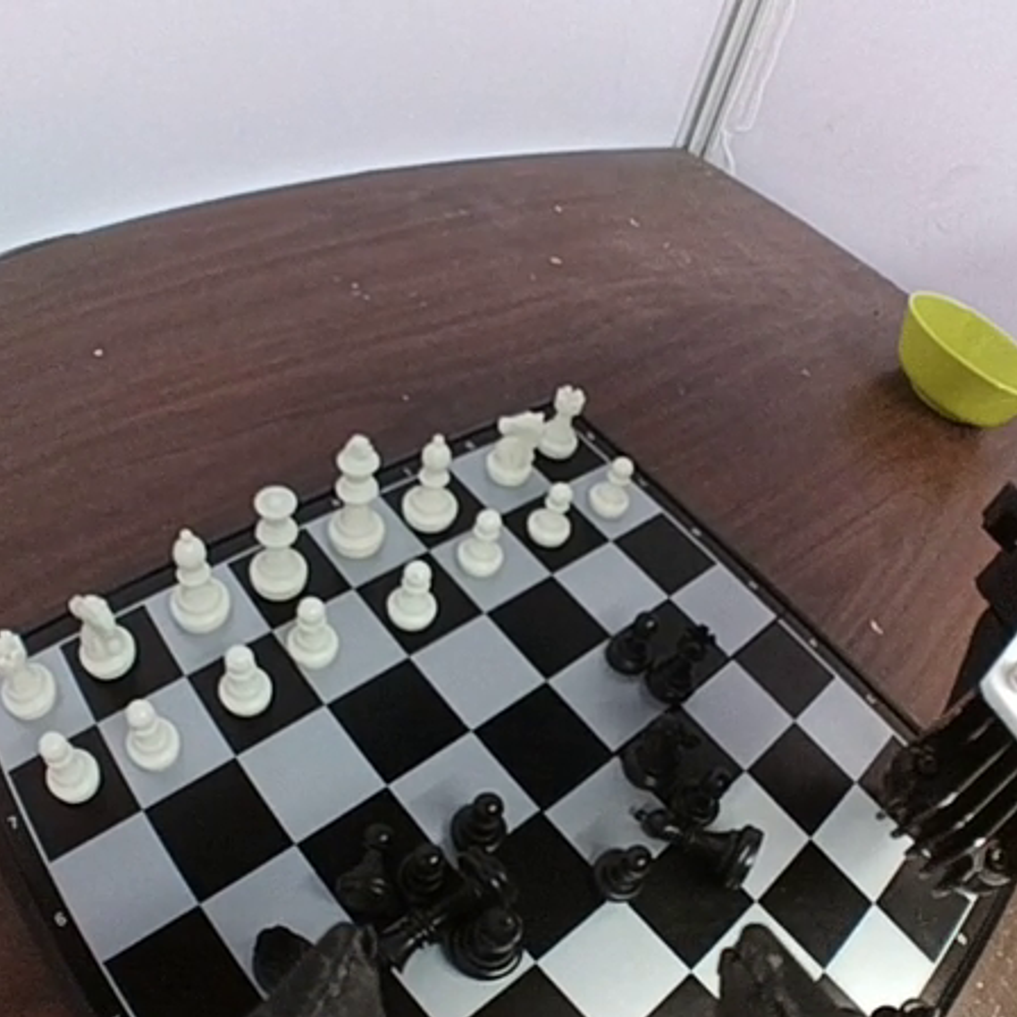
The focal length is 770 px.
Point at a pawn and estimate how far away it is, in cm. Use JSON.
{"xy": [550, 527], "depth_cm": 27.9}
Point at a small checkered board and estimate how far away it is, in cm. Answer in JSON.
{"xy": [150, 884], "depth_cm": 17.3}
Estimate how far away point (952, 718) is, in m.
0.130
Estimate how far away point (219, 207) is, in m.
0.426
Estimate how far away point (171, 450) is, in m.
0.289
